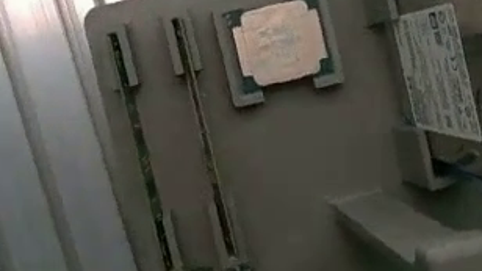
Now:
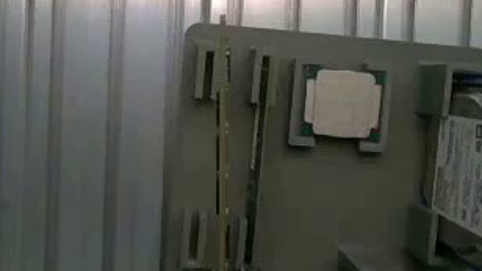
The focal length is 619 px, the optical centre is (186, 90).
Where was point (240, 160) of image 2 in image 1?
[190, 144]
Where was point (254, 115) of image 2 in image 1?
[186, 87]
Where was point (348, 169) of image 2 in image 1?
[312, 114]
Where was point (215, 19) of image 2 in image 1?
out of view
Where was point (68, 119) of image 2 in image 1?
out of view
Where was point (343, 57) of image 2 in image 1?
out of view
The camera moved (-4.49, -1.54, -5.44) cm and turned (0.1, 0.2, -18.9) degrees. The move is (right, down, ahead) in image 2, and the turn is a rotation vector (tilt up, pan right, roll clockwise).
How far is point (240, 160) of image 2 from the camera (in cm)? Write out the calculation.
Match in image 1: (190, 144)
Lens distortion: small
Without the rotation = (190, 144) rotated by (-0.1, -0.2, 18.9) degrees = (170, 143)
Shift in x = 170 - 240 = -70 px
Pixels from centre = 170 - 186 = -16 px
Depth = (focal length · move right - pixels from centre · move ahead) / shift = (619 · (-4.49) - (-16) · (-5.44)) / (-70) = (-2779.31 - 87.04) / (-70) = -2866.35 / (-70) = 40.9 cm
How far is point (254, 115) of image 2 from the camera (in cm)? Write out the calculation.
Match in image 1: (186, 87)
Lens distortion: small
Without the rotation = (186, 87) rotated by (-0.1, -0.2, 18.9) degrees = (185, 88)
Shift in x = 185 - 254 = -69 px
Pixels from centre = 185 - 186 = -1 px
Depth = (focal length · move right - pixels from centre · move ahead) / shift = (619 · (-4.49) - (-1) · (-5.44)) / (-69) = (-2779.31 - 5.44) / (-69) = -2784.75 / (-69) = 40.4 cm
